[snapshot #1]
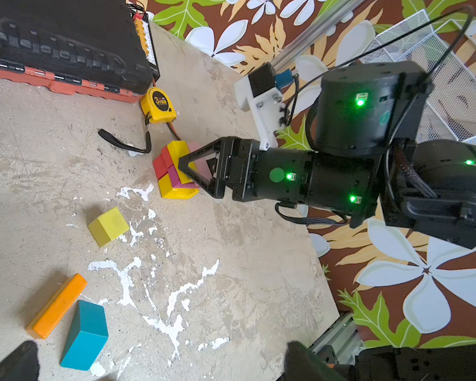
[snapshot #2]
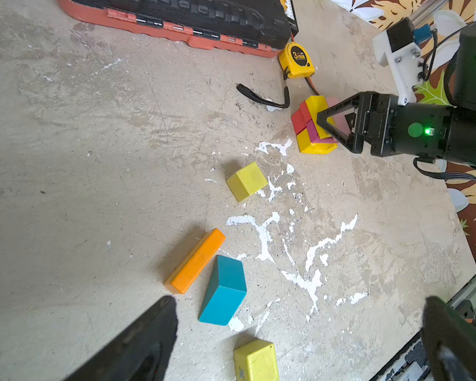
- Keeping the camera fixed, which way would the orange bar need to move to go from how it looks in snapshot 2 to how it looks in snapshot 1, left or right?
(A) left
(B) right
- A
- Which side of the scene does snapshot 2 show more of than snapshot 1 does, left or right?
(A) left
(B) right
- A
